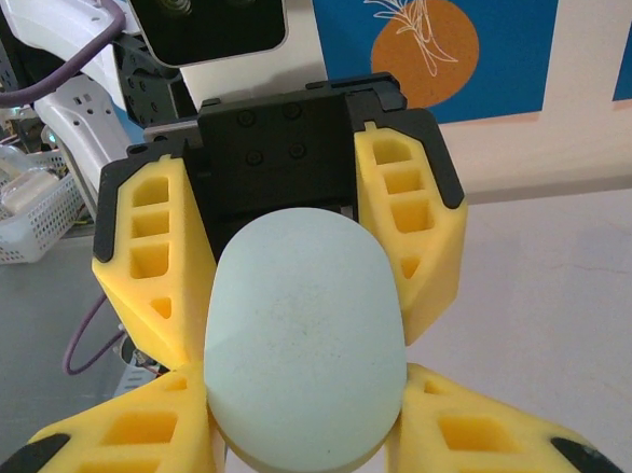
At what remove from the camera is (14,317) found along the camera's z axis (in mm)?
631

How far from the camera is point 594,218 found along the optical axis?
2.138 ft

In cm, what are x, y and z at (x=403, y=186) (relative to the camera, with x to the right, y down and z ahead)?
(2.6, -1.5, 12.6)

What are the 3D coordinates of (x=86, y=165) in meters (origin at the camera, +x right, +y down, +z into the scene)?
(-0.237, -0.074, 0.429)

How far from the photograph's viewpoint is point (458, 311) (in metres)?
0.525

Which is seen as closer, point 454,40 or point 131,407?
point 131,407

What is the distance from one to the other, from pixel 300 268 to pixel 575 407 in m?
0.426

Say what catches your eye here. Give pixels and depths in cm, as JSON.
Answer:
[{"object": "case", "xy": [304, 335], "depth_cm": 8.4}]

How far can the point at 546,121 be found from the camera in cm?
70.9

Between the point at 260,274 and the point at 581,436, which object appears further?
the point at 581,436

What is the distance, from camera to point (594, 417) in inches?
15.46

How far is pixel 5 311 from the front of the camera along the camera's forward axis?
2.113ft

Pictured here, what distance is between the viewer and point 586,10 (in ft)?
2.030

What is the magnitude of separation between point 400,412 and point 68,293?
28.44 inches

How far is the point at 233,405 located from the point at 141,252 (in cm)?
5.6

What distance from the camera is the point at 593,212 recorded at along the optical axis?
2.174 feet

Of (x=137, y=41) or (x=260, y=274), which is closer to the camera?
(x=260, y=274)

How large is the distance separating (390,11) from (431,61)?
0.325ft
